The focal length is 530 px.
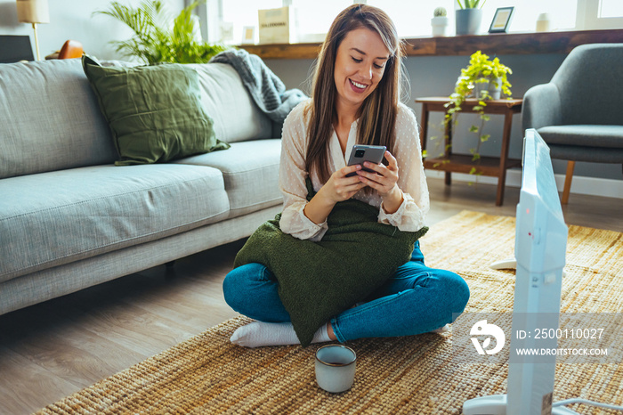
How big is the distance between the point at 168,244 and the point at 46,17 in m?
2.92

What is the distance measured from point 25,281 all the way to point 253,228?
0.90 m

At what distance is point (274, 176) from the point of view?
7.11 ft

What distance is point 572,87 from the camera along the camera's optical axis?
2.95 m

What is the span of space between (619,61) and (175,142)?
2.35 m

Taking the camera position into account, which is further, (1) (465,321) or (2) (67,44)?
(2) (67,44)

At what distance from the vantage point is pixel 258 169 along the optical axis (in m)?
2.09

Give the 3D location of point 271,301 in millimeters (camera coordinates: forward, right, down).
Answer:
(1392, -103, 245)

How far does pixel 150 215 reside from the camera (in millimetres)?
1679

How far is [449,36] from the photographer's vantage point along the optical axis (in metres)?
3.38

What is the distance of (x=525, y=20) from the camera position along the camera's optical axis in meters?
3.40

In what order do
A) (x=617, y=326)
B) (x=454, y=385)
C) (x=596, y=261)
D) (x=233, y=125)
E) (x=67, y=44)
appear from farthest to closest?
1. (x=67, y=44)
2. (x=233, y=125)
3. (x=596, y=261)
4. (x=617, y=326)
5. (x=454, y=385)

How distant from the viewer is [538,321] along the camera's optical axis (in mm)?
833

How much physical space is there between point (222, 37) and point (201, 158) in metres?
2.95

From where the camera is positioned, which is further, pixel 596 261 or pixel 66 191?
pixel 596 261

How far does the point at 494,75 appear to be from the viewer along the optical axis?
3000mm

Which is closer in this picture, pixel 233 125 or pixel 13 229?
pixel 13 229

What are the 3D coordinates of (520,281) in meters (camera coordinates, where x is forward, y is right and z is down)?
(0.85, 0.33, 0.12)

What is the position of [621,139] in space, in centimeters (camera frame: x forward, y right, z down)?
(237, 137, -30)

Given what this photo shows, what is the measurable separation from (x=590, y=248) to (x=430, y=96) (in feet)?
6.18

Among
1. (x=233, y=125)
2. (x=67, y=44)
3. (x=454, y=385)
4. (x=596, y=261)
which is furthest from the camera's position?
(x=67, y=44)

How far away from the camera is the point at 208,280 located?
197cm

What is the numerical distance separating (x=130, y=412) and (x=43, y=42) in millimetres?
3786
